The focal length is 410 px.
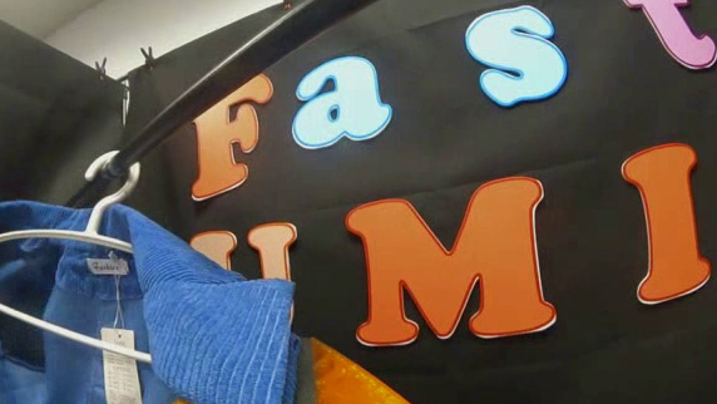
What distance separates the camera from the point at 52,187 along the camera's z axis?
0.860 m

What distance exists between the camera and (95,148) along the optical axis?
3.349 feet

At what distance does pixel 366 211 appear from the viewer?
0.798 m

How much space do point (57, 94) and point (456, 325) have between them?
1.243m

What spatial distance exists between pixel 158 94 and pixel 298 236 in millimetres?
758

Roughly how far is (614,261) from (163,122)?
712 millimetres

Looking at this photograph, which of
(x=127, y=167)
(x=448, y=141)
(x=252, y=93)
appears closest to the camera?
(x=127, y=167)

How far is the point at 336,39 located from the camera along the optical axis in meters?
0.957

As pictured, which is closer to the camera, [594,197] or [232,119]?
[594,197]

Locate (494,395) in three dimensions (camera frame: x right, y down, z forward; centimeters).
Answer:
(26.6, 40.1, 62.8)

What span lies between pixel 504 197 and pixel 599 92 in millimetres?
319

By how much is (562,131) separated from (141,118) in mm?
1188

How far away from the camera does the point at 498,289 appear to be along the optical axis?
2.172 feet

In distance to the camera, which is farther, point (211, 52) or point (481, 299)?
point (211, 52)

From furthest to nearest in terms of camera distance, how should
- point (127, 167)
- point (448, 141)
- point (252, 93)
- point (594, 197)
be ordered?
point (252, 93) → point (448, 141) → point (594, 197) → point (127, 167)

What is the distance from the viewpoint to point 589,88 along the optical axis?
677mm

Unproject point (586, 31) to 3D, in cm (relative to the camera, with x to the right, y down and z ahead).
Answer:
(52.6, -39.5, 70.6)

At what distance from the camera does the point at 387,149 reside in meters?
0.817

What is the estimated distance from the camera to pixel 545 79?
71.5 centimetres

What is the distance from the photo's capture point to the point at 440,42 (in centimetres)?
83.6

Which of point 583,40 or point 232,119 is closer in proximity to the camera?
point 583,40

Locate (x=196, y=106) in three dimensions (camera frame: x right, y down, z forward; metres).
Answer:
(-0.101, -0.069, 0.231)

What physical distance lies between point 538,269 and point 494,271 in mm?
80
